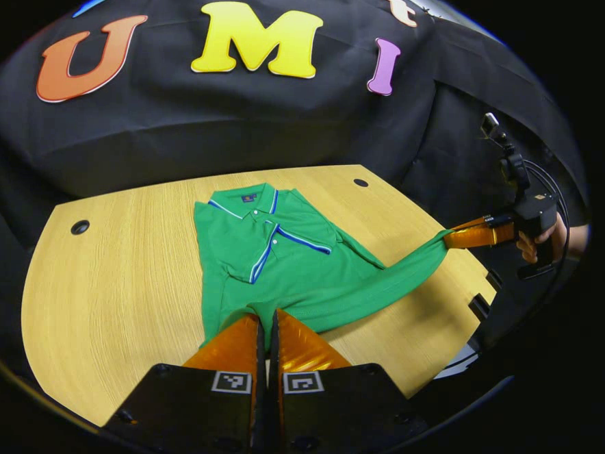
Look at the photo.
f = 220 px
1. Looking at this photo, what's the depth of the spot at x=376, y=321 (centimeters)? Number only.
29.7
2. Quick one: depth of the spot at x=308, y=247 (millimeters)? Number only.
397
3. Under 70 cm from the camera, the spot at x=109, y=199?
yes
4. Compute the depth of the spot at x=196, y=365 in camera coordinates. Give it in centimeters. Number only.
7.2
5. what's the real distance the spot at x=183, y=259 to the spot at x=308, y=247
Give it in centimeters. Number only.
21.9
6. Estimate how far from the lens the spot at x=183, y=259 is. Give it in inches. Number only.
12.4
